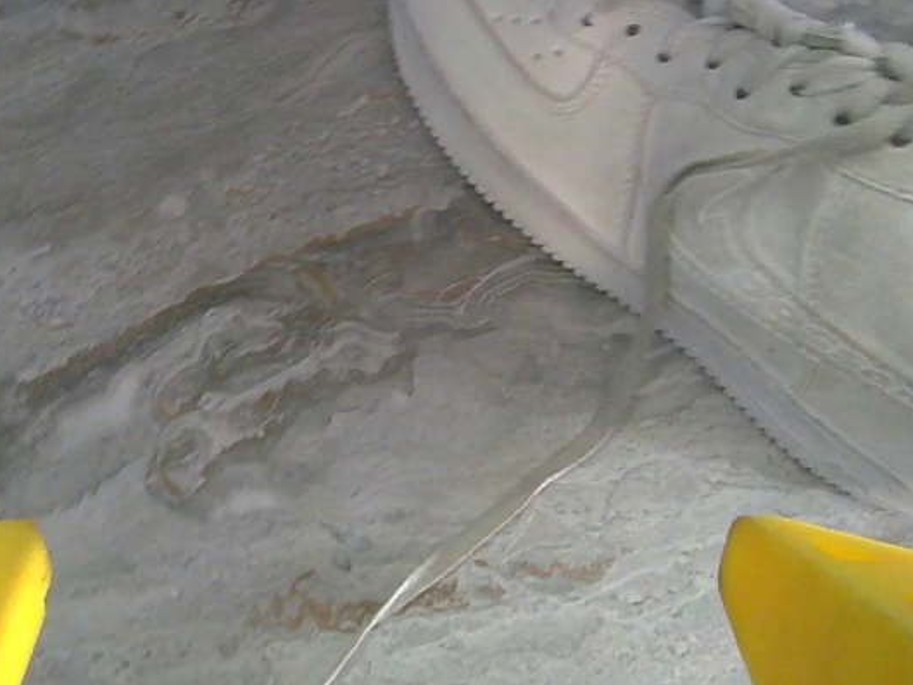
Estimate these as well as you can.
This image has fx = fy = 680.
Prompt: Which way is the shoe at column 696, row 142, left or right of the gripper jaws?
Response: Right.

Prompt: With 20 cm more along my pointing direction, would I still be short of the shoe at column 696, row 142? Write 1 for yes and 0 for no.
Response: 0

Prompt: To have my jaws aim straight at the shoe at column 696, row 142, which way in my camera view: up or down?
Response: Up.

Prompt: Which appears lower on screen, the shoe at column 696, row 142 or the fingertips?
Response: The fingertips.

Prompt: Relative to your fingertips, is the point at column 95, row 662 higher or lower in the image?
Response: Lower.

